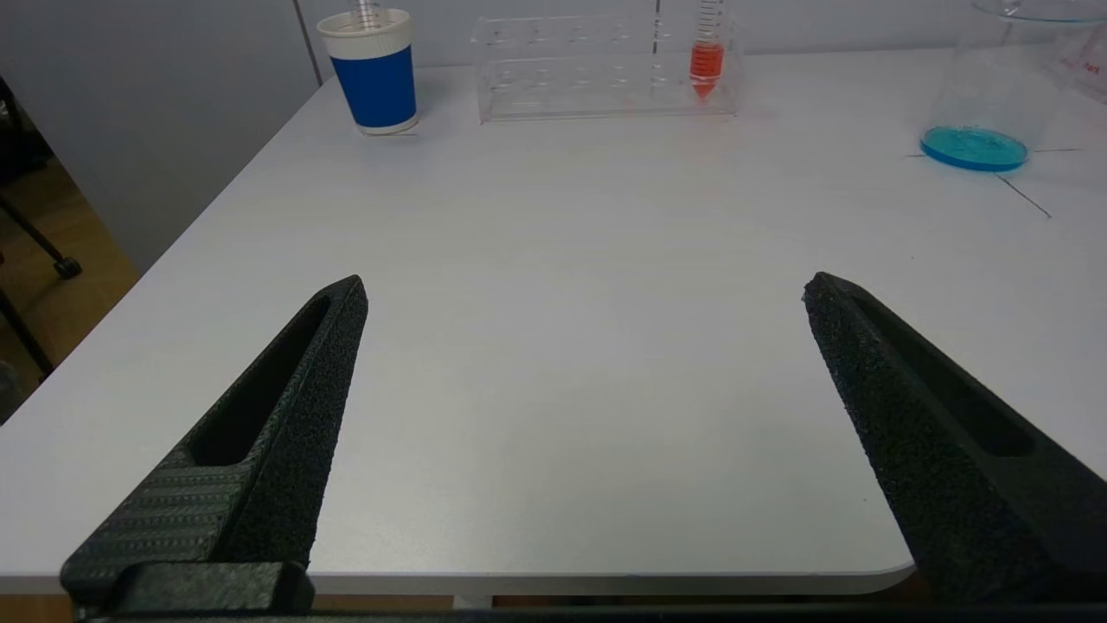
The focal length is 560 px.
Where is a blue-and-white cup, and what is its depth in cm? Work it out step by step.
Location: (374, 69)
Edge pixels: (340, 82), (411, 53)
Size in the image = sqrt((411 - 340)**2 + (82 - 53)**2) = 77 px
Physical size ~ 6.9 cm
Distance from the camera = focal length * physical size / size in the image = 560 * 6.9 / 77 = 50.2 cm
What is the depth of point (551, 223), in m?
0.396
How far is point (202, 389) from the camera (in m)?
0.295
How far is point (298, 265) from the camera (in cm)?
37.6
